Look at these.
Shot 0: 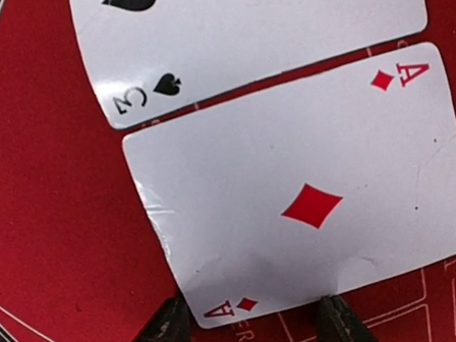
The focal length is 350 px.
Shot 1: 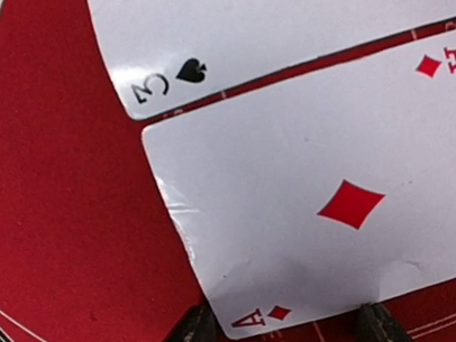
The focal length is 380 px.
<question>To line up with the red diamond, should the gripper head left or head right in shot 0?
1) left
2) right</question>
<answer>2</answer>
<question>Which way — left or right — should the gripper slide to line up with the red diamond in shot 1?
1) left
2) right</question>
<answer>2</answer>
